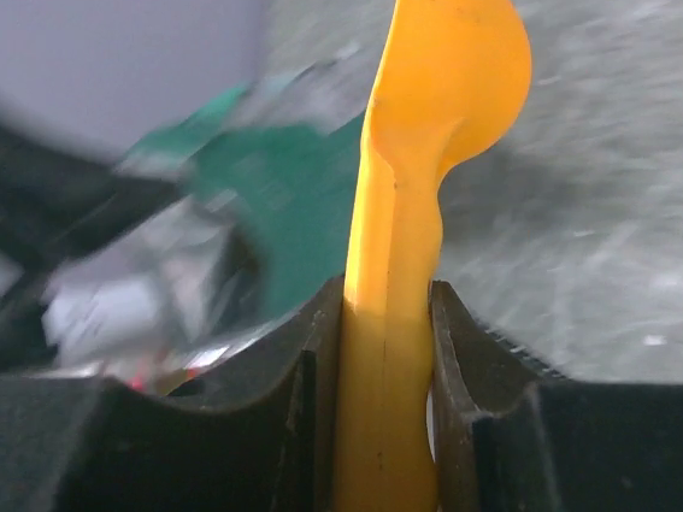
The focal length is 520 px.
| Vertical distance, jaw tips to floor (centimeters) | 34 |
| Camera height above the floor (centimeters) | 44 |
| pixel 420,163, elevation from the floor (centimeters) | 34 |
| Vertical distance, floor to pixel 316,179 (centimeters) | 22 |
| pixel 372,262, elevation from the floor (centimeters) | 36 |
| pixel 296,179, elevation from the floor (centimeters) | 24 |
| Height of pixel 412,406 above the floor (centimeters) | 36 |
